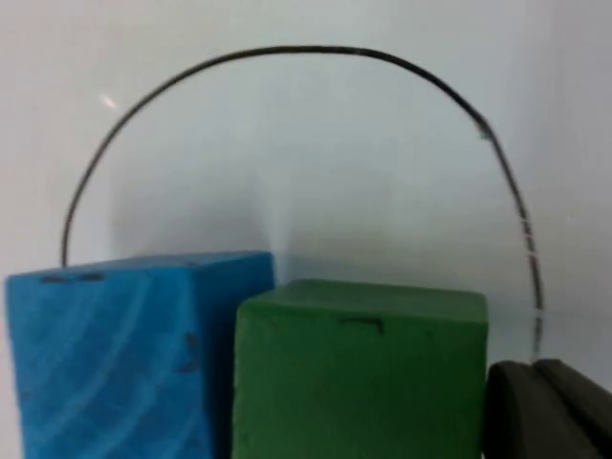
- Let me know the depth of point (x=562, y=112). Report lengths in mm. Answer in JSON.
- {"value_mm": 146}
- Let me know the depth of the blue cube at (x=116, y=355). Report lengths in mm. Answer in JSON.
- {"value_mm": 125}
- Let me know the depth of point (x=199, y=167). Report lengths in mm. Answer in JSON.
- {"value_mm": 175}
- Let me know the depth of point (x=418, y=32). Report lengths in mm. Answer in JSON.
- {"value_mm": 155}
